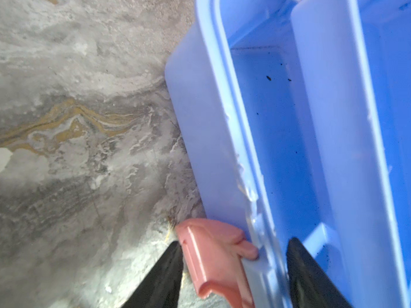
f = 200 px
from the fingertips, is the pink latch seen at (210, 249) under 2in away yes
